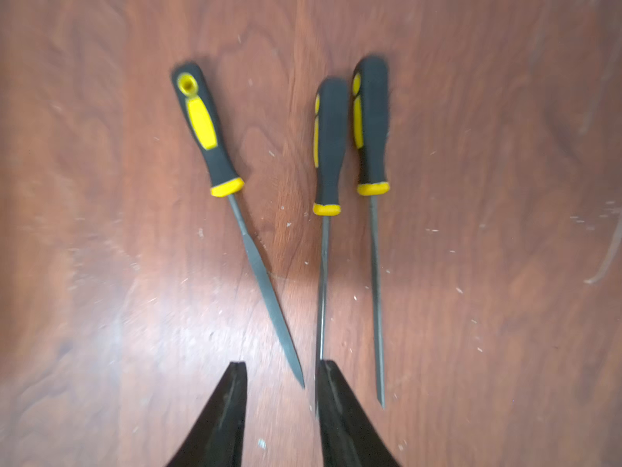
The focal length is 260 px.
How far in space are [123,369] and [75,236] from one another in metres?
0.075

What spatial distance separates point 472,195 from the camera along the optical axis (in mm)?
158

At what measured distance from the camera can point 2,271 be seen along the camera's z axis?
12.6 cm

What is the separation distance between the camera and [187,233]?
137mm

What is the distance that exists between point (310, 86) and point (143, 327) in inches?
6.08

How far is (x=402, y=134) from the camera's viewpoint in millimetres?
147

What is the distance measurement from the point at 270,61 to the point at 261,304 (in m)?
0.121

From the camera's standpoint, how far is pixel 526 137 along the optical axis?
158 mm

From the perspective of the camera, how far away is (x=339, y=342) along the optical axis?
158 millimetres

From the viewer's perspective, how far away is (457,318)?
166 millimetres

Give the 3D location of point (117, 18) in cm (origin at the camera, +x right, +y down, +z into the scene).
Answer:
(-9.7, -10.0, 11.9)

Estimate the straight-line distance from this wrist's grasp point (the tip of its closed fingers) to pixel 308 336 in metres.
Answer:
0.060

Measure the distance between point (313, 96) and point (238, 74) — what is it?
4.0 centimetres

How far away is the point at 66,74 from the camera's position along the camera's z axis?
119 mm

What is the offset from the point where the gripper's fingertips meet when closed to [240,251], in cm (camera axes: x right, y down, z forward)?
(-3.0, -4.0, 4.7)

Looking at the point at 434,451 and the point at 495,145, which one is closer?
the point at 495,145

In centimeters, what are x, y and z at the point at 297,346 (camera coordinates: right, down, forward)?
(-0.9, 6.2, 15.4)

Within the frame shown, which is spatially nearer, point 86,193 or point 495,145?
point 86,193

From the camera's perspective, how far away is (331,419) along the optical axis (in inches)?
2.97

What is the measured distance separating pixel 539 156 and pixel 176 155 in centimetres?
20.0

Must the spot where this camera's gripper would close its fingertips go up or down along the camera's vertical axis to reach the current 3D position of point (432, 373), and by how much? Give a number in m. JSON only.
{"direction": "down", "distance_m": 0.030}

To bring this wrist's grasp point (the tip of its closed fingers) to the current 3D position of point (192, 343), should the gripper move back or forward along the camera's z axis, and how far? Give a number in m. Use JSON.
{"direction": "forward", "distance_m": 0.050}

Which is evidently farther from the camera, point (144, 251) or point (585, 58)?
point (585, 58)

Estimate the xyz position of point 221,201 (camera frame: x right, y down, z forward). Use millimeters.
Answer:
(-50, -16, 138)

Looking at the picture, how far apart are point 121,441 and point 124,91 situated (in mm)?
187
